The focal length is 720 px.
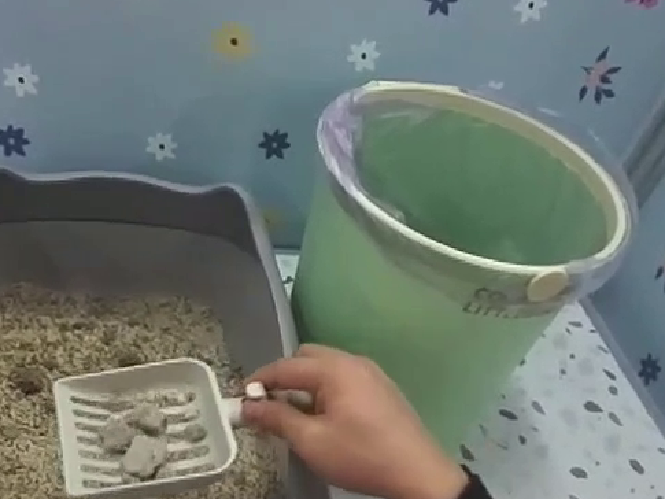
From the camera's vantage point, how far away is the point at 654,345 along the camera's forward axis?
96.3cm

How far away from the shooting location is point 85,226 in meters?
0.781

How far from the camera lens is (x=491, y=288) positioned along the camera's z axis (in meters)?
0.530

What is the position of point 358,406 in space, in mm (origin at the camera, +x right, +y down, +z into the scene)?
(17, 99, 448)

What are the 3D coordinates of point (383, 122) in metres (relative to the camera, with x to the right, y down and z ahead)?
(0.046, -0.118, 0.710)

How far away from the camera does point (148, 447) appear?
471 mm

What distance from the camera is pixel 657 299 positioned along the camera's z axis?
38.05 inches

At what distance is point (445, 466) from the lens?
17.37 inches

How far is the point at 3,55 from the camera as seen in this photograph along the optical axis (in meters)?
0.734

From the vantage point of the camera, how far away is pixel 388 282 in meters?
0.552

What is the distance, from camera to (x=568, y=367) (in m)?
0.889
